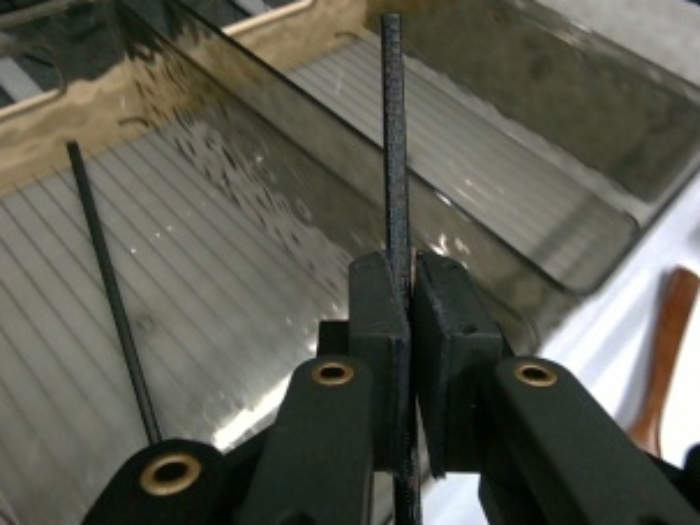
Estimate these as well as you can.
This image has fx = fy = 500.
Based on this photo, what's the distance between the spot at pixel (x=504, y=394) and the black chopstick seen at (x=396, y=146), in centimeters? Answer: 6.5 centimeters.
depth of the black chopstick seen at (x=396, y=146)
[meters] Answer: 0.113 meters.
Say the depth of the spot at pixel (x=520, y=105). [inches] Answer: 12.7 inches.
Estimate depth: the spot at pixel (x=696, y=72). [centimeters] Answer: 37.5 centimeters.
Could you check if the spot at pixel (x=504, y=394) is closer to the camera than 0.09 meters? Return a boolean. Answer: True
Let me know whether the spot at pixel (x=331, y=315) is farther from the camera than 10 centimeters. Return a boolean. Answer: True
